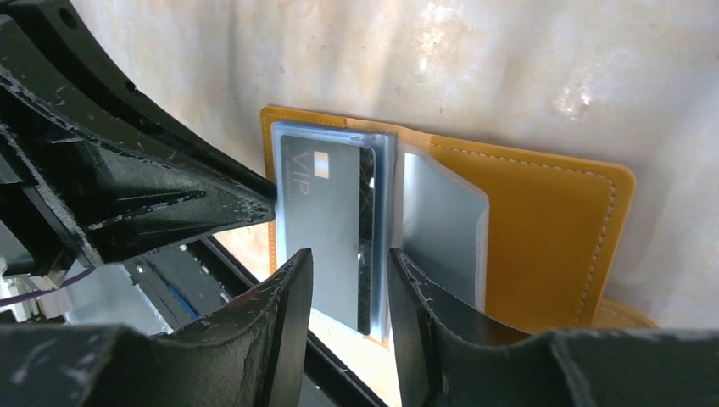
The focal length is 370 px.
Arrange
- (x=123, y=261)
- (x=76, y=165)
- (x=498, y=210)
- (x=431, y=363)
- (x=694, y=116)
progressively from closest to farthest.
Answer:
(x=431, y=363)
(x=694, y=116)
(x=498, y=210)
(x=76, y=165)
(x=123, y=261)

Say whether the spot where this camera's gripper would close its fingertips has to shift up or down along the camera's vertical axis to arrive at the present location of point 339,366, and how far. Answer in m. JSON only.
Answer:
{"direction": "down", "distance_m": 0.075}

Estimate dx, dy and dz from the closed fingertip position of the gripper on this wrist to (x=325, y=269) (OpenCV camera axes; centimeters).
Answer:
(-1.2, 0.9, 2.3)

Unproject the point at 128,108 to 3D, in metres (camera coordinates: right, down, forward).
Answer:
(-0.099, -0.042, 0.155)

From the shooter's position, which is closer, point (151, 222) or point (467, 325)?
point (467, 325)

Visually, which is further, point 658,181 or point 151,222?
point 151,222

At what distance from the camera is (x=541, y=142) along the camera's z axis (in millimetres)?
110

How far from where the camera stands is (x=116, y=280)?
447mm

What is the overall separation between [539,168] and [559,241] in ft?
0.076

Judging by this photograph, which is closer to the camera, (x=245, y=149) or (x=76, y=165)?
(x=76, y=165)

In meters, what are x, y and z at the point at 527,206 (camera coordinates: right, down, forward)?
(0.053, 0.000, 0.115)

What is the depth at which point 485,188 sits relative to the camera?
0.401 feet

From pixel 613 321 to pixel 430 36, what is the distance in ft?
0.350

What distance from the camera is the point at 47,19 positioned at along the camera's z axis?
0.132m

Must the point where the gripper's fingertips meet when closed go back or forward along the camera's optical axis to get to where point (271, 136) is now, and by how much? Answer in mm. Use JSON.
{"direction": "forward", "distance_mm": 26}

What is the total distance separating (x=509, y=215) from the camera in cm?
11.9

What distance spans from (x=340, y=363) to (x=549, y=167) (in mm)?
162

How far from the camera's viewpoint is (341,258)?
0.164 metres

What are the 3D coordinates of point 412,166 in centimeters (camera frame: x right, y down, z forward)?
(1.9, -1.4, 13.4)

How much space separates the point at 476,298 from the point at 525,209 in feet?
0.111

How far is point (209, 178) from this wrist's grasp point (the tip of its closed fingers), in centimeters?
7.1

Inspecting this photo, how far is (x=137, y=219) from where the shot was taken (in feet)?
0.544

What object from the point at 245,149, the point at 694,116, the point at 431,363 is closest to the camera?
the point at 431,363

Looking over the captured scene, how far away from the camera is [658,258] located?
0.099m

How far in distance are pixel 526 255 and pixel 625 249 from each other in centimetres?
2.7

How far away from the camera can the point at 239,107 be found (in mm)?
202

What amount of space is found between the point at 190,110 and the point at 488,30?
0.643 feet
